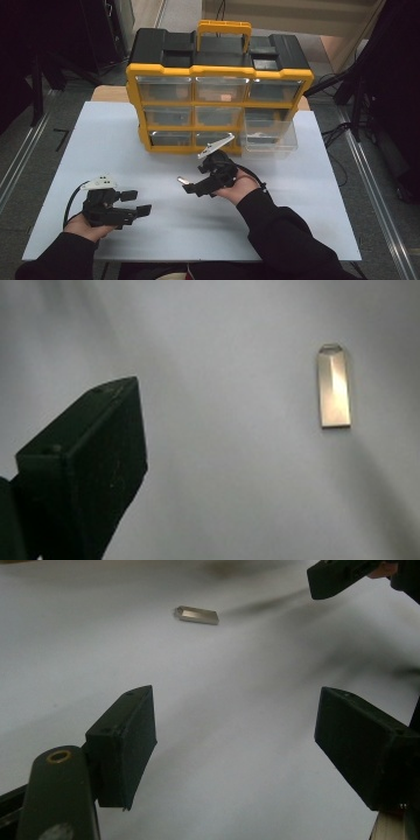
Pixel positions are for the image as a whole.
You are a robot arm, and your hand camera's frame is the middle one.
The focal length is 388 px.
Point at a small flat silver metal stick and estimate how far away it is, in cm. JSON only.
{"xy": [335, 387], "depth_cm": 16.7}
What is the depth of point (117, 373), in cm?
20.1
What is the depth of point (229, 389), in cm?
18.2
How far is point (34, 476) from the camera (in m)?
0.06
